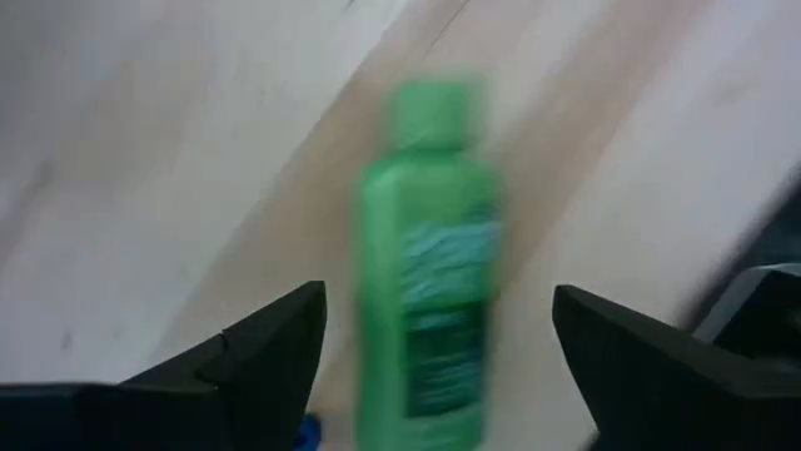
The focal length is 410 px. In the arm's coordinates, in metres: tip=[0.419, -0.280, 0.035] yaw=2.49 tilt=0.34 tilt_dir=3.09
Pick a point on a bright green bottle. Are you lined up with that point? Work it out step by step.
Bright green bottle: at (428, 264)
Spot straight below the gripper: (441, 300)
Error right in the picture ≈ -0.009 m
Error up in the picture ≈ 0.015 m
Picture right, in the arm's axes = (cos(yaw), sin(yaw)) = (cos(2.49), sin(2.49)) = (-0.795, 0.606)
Picture up, in the arm's axes = (-sin(yaw), cos(yaw)) = (-0.606, -0.795)
Move = error right · picture right + error up · picture up = -0.009 · (-0.795, 0.606) + 0.015 · (-0.606, -0.795) = (-0.002, -0.017) m
Target = tip + move = (0.419, -0.280) + (-0.002, -0.017) = (0.417, -0.297) m
Length of the move = √((-0.002)² + (-0.017)²) = 0.017 m
Lined up (within 0.02 m)? 0.017 < 0.02, so yes
